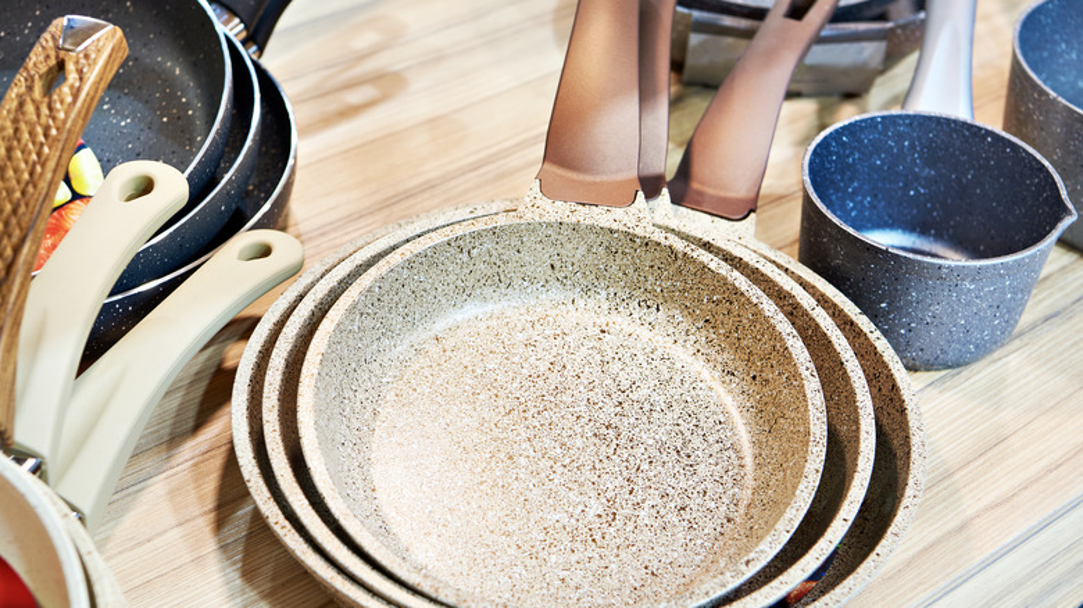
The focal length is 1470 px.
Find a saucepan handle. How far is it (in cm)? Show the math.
Position in the image: (158, 364)
Edge pixels: (56, 489), (270, 231)
Span in pixels = √((270 − 56)² + (489 − 231)²) = 335 px
Physical span ≈ 15.0 cm
Depth = focal length × physical span ÷ span in pixels = 1470 × 15.0 ÷ 335 = 65.8 cm
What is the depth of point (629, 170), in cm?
74.7
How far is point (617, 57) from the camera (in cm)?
75.9
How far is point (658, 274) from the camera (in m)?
0.739
